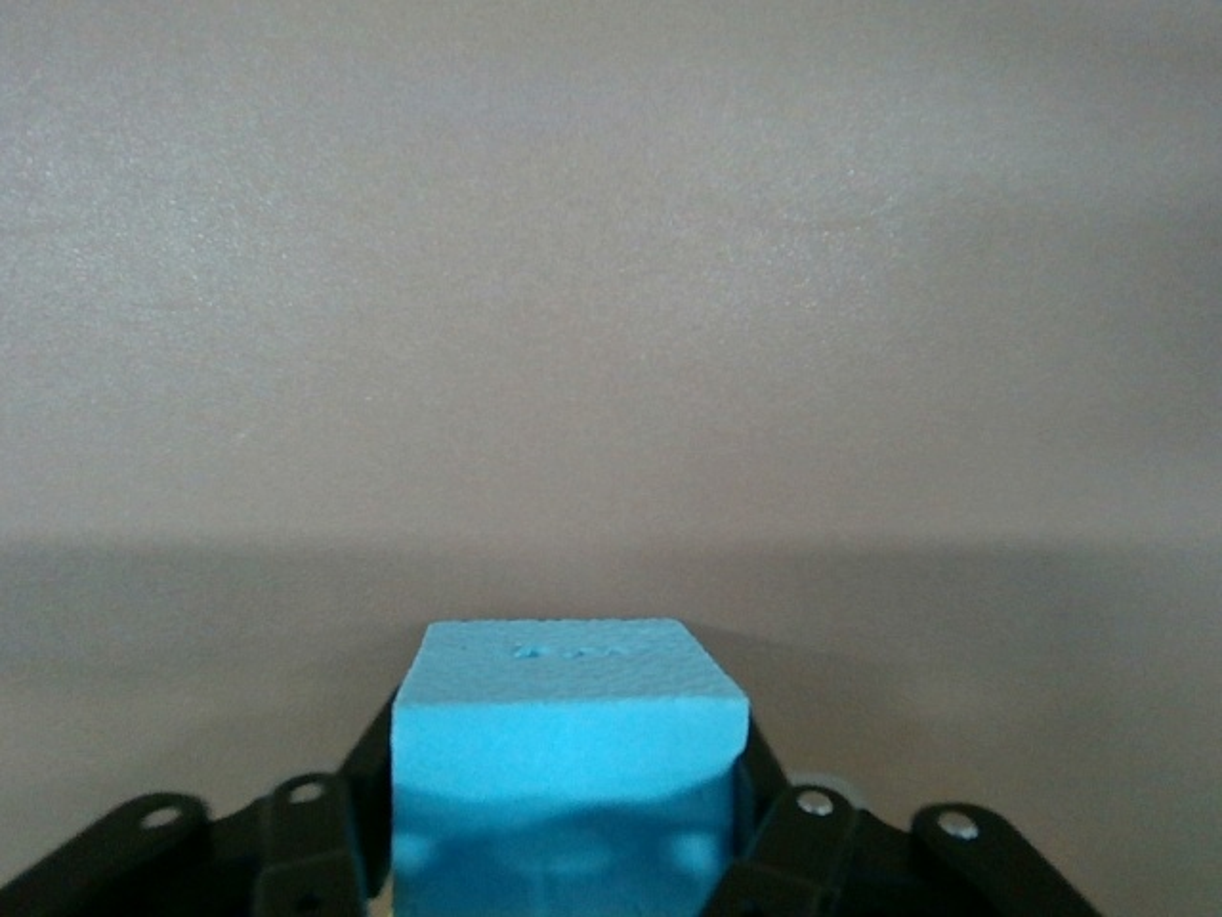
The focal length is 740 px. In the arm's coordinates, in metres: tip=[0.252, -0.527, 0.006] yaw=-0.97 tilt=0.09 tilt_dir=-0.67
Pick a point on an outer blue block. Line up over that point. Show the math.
Outer blue block: at (566, 749)
Going straight down, the gripper lands at: (570, 746)
Error right in the picture ≈ -0.001 m
Error up in the picture ≈ 0.020 m
Picture right, in the arm's axes = (cos(yaw), sin(yaw)) = (cos(-0.97), sin(-0.97)) = (0.565, -0.825)
Picture up, in the arm's axes = (-sin(yaw), cos(yaw)) = (0.825, 0.565)
Move = error right × picture right + error up × picture up = -0.001 × (0.565, -0.825) + 0.020 × (0.825, 0.565) = (0.016, 0.012) m
New position = tip + move = (0.252, -0.527) + (0.016, 0.012) = (0.268, -0.515) m
Length of the move = √(0.016² + 0.012²) = 0.02000 m
Already lined up (within 0.02 m)? 0.02000 ≥ 0.02, so no
